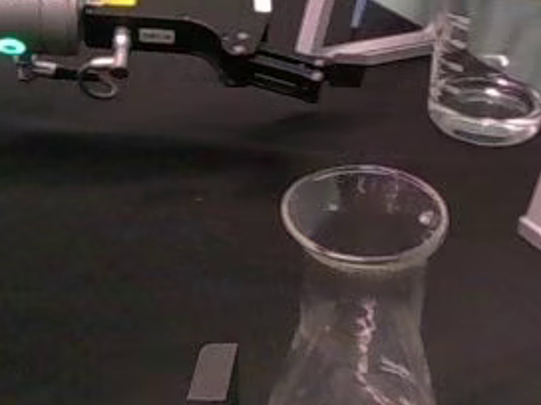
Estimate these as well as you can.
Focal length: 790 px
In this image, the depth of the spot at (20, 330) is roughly 389 mm.
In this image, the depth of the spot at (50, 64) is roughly 447 mm.
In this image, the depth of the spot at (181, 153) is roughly 532 mm.
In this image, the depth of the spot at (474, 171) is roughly 516 mm.
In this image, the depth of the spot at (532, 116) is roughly 545 mm.
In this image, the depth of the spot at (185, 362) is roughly 371 mm.
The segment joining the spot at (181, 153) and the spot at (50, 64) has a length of 115 mm.
